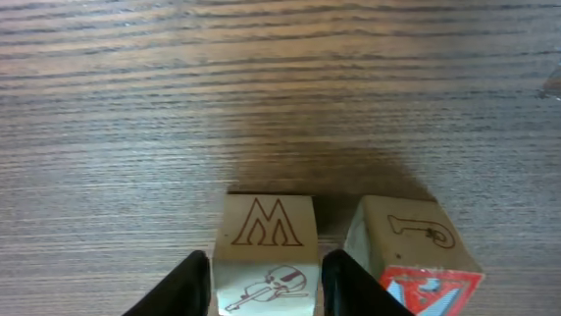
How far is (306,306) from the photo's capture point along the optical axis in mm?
97

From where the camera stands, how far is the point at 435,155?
0.104m

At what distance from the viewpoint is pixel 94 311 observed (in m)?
0.155

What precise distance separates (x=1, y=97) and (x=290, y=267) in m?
0.100

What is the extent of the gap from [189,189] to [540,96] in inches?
4.43

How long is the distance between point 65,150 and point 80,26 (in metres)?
0.043

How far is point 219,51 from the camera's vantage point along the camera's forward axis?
0.282ft

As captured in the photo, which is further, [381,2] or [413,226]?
[413,226]

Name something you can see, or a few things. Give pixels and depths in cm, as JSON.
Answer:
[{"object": "cream cube", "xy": [269, 223], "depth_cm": 10.0}]

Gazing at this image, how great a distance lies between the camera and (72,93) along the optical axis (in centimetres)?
9.2

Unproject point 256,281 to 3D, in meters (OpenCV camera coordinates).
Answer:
(-0.007, 0.036, 0.092)

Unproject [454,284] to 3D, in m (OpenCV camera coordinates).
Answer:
(0.050, 0.036, 0.092)

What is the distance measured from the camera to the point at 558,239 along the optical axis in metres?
0.124

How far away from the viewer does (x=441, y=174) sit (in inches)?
4.24

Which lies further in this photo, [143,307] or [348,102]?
[348,102]

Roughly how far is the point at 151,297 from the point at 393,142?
0.079 meters

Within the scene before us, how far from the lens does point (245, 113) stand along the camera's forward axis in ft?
0.315

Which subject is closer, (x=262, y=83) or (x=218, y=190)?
(x=262, y=83)
